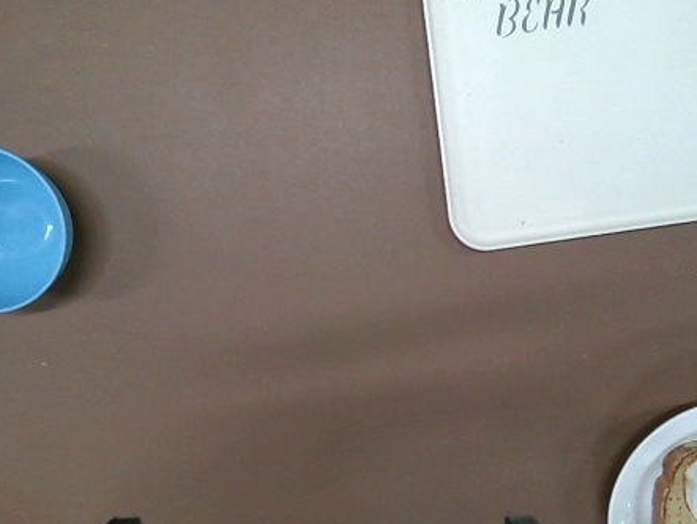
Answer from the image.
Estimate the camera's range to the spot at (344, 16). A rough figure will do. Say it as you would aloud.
Five hundred thirty-three millimetres
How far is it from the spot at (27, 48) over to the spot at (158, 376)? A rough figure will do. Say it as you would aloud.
Three hundred five millimetres
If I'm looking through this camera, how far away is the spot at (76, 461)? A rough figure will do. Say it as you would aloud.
Five hundred seventy-four millimetres
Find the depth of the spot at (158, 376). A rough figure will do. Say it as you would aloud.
Five hundred sixty-five millimetres
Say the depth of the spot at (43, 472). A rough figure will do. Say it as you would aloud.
Five hundred seventy-five millimetres
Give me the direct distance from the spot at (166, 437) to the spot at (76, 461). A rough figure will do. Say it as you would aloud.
Ninety millimetres
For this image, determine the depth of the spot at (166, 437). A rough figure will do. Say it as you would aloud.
Five hundred seventy-one millimetres
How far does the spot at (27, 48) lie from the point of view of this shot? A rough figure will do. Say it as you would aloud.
Five hundred thirty-six millimetres
